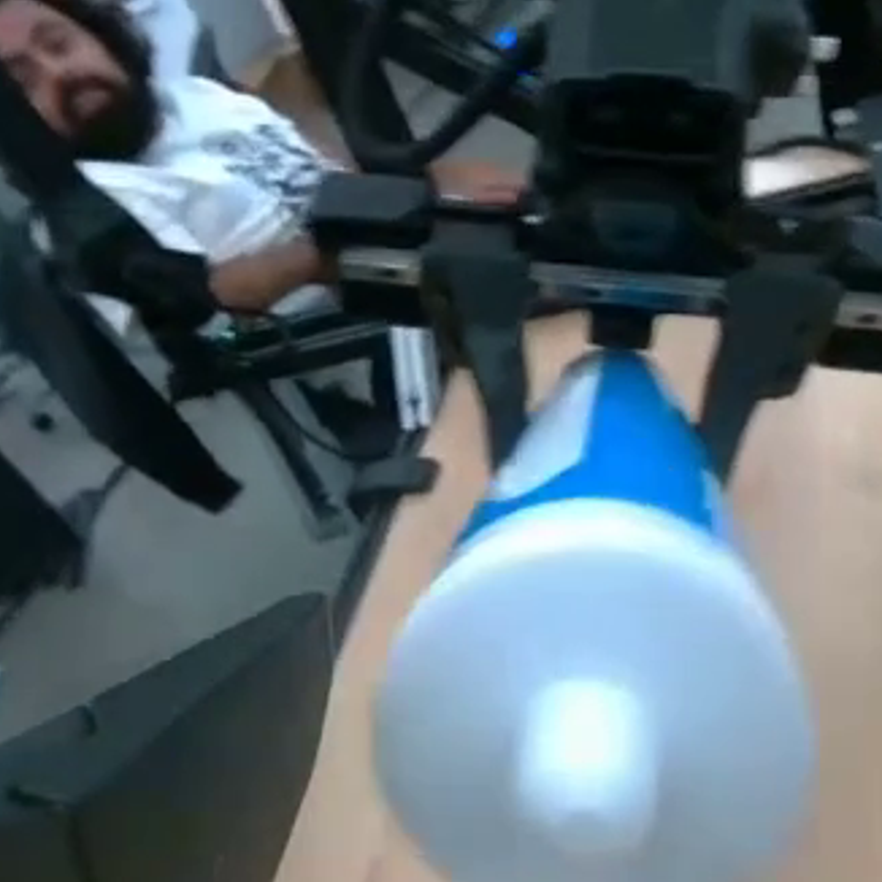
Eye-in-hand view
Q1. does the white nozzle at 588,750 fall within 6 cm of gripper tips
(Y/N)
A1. Y

